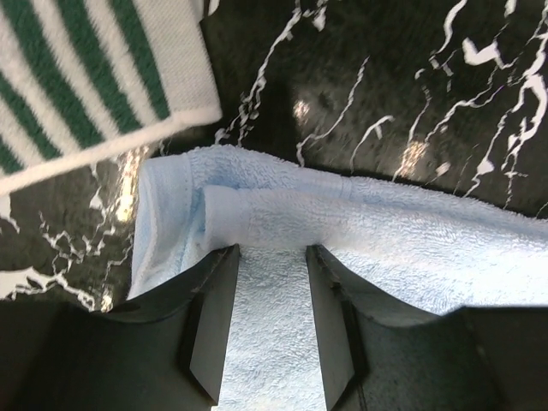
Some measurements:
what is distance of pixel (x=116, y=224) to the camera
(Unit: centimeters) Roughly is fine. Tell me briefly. About 14 cm from the camera.
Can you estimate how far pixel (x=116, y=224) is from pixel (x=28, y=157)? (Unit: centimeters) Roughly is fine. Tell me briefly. About 4 cm.
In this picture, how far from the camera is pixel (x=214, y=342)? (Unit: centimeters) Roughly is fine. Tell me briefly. I'd say 10 cm.
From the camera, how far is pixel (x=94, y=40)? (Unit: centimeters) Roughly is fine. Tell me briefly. Somewhere near 11 cm.
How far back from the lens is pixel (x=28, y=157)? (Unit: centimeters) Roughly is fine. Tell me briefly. Its depth is about 12 cm.
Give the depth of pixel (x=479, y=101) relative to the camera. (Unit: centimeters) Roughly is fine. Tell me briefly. About 14 cm.
